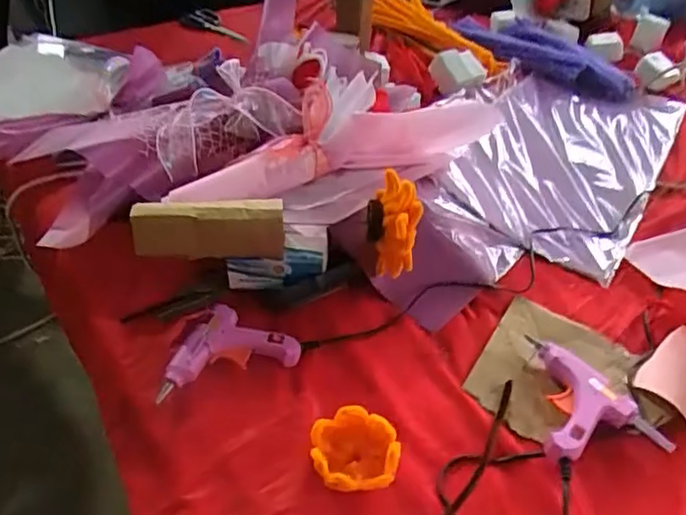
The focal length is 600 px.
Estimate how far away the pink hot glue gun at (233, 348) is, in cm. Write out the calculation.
Opposite edges: (157, 394), (301, 354)
Real size ≈ 14.9 cm
Size in pixels = √((301 − 157)² + (394 − 354)²) = 149 px
Depth = focal length × real size / size in pixels = 600 × 14.9 / 149 = 60.0 cm
